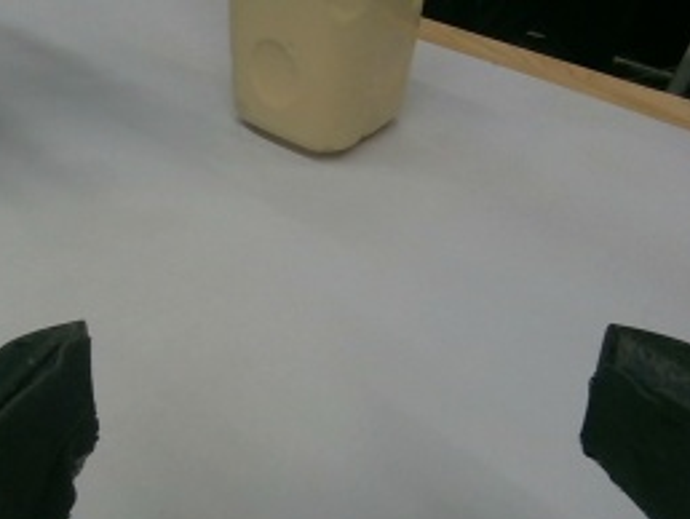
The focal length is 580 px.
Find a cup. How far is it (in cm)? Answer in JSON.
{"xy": [324, 60], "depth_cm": 27.3}
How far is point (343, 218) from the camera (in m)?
0.282
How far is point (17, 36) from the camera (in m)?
0.422
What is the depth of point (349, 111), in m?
0.296
